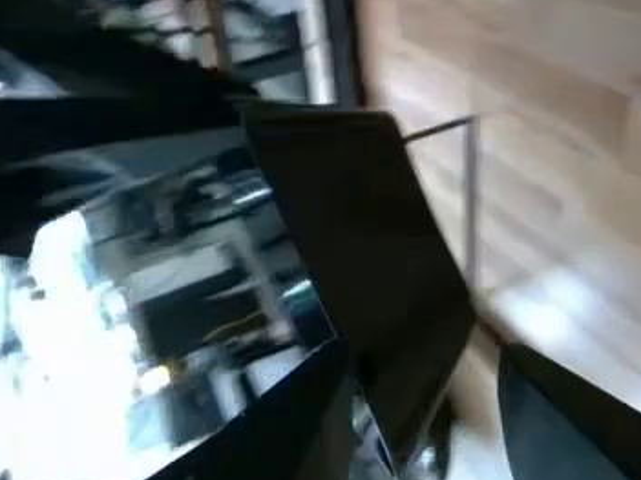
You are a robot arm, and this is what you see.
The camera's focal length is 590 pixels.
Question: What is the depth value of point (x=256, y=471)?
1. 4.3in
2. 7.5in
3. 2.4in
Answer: 3.

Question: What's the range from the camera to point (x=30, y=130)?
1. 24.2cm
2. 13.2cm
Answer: 2.

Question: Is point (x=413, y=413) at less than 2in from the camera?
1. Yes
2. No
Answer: 2.

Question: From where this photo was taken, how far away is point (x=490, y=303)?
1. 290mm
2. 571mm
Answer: 2.

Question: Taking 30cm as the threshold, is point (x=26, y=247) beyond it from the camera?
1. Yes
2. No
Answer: 2.

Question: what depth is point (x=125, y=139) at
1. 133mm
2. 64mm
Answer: 1.

